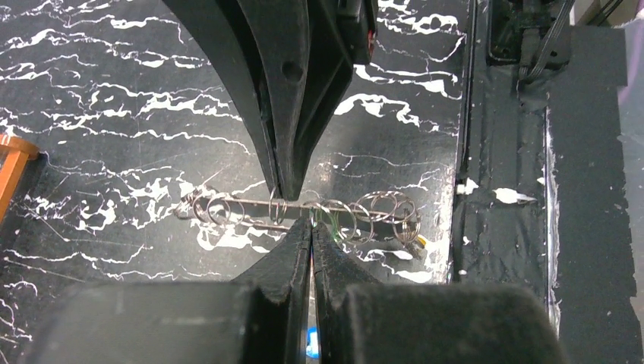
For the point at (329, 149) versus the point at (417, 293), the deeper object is the point at (329, 149).
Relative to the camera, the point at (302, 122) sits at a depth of 0.153 metres.
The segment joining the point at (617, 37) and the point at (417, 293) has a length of 0.406 metres.
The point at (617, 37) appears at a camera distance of 0.300 metres.
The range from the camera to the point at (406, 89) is 0.317 metres.
